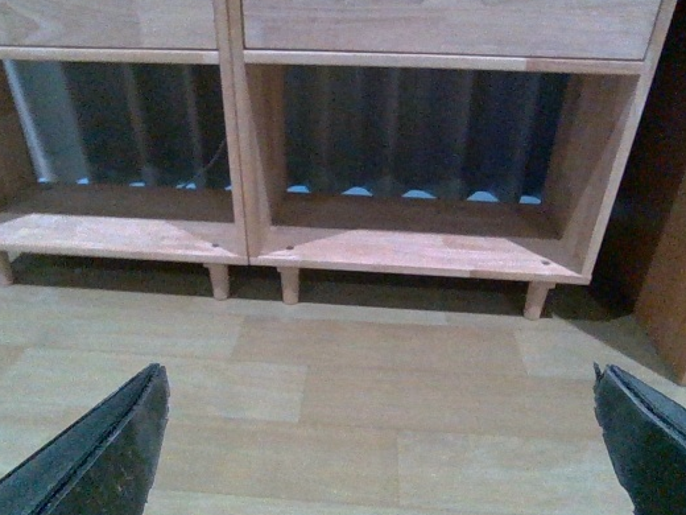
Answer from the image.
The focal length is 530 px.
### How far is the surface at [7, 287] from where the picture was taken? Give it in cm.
101.8 cm or so.

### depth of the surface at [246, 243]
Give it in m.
The depth is 0.948 m.

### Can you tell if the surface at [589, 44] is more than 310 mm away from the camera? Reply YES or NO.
YES

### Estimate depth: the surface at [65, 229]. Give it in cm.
101.3 cm from the camera.

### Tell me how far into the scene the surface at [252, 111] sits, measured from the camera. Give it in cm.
Looks like 84.2 cm.

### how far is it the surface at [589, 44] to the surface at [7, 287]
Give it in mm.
About 1096 mm.

